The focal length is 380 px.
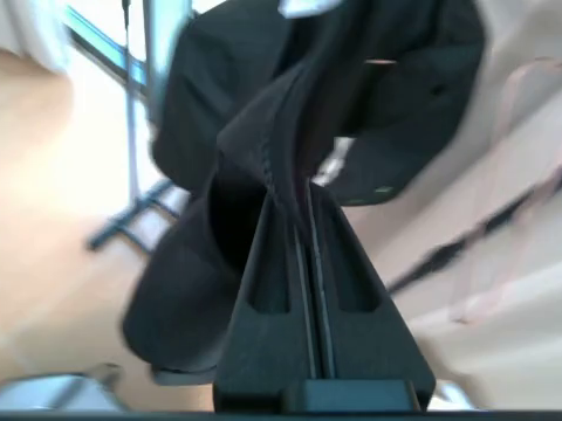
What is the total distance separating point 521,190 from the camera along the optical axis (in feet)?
2.338

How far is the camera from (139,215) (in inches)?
50.04

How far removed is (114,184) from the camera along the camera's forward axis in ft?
4.213

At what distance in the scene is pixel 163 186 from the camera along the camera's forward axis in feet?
4.448

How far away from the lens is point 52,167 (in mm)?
1249

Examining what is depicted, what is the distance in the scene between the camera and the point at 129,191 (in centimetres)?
128.9

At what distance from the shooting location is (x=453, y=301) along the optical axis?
1065 millimetres

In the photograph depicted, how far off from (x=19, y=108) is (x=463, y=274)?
5.040 feet

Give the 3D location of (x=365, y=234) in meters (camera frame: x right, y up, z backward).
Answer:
(0.242, -0.068, -1.099)

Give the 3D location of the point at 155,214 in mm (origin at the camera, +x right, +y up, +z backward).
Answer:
(-436, -13, -1292)

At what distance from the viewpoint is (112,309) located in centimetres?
111.4

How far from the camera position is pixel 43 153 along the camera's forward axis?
4.146 feet

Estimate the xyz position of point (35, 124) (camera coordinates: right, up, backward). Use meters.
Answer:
(-0.870, 0.305, -1.303)
